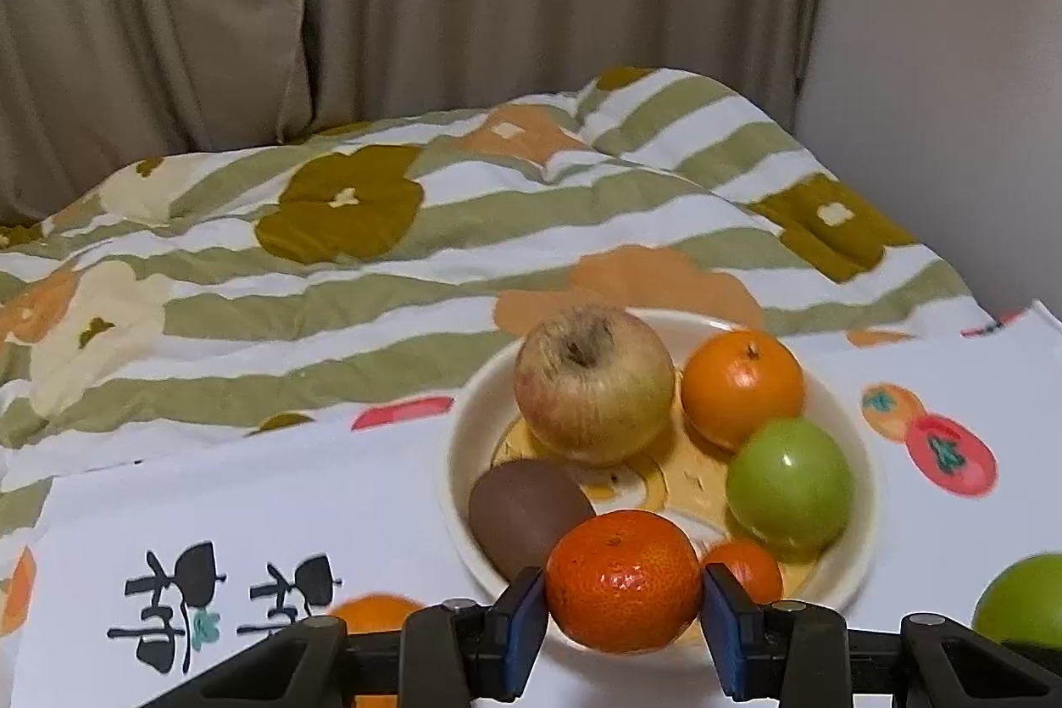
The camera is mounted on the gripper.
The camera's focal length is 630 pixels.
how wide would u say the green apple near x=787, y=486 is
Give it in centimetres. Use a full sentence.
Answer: The breadth of the green apple near x=787, y=486 is about 5 cm.
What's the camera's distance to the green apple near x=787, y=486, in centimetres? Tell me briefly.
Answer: The depth of the green apple near x=787, y=486 is 25 cm.
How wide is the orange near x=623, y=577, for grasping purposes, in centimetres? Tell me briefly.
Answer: Measured across, the orange near x=623, y=577 comes to 4 cm.
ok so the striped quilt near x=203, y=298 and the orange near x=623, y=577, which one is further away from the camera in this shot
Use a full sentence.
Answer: Comparing the orange near x=623, y=577 and the striped quilt near x=203, y=298, the more distant object is the striped quilt.
